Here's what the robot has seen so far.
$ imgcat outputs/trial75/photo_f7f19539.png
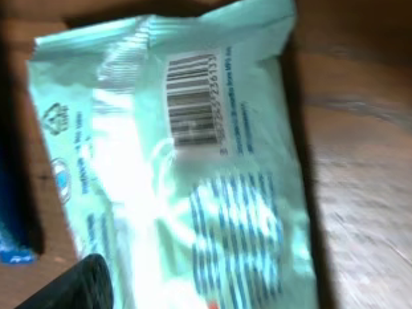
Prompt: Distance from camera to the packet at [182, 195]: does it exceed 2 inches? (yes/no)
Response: Yes

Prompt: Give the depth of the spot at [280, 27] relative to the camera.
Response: 4.6 inches

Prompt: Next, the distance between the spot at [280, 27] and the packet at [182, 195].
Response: 2.1 inches

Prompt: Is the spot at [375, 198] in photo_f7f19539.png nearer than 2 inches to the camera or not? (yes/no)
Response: No

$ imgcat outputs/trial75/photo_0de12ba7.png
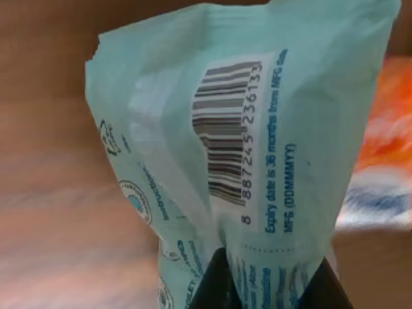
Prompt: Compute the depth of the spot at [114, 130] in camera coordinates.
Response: 5.1 inches

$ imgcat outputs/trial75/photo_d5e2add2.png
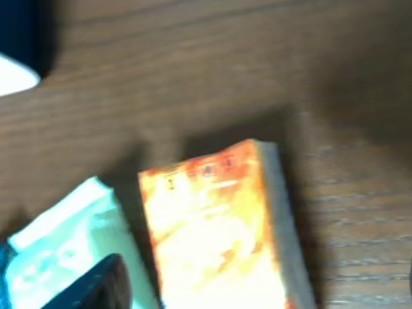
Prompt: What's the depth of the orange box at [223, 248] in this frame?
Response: 6.0 inches

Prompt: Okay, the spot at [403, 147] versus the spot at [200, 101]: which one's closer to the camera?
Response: The spot at [403, 147]

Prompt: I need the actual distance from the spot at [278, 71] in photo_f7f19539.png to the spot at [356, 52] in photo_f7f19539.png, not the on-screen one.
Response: 0.9 inches

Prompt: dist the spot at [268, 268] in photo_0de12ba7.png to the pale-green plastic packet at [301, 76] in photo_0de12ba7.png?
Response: 1.3 inches

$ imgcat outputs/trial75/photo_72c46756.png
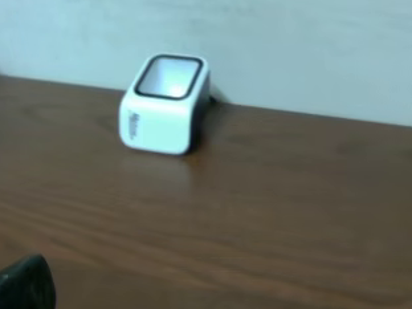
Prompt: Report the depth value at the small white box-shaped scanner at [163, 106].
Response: 19.9 inches

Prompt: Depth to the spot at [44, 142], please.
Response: 21.8 inches

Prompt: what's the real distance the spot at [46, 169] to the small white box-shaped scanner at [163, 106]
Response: 5.7 inches

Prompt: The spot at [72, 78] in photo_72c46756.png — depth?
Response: 27.7 inches

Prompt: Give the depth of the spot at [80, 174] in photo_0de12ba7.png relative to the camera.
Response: 6.9 inches

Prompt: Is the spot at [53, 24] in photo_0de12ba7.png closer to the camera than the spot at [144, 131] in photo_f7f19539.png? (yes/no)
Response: No

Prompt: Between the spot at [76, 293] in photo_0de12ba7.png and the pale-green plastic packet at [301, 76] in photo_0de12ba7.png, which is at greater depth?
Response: The spot at [76, 293] in photo_0de12ba7.png

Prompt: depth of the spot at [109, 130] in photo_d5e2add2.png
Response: 8.5 inches

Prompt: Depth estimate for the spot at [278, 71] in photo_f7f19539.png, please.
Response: 4.5 inches

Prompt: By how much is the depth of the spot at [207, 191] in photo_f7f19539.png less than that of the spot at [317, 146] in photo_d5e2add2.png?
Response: 2.2 inches

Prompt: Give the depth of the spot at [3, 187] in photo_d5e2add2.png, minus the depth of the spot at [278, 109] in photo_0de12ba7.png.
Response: 6.8 inches

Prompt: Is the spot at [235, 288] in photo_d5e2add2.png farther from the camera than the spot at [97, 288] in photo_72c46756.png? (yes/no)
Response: No

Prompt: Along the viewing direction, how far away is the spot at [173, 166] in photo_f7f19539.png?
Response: 4.4 inches

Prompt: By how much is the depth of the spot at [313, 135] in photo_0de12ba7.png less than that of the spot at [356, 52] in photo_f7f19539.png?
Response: 1.5 inches

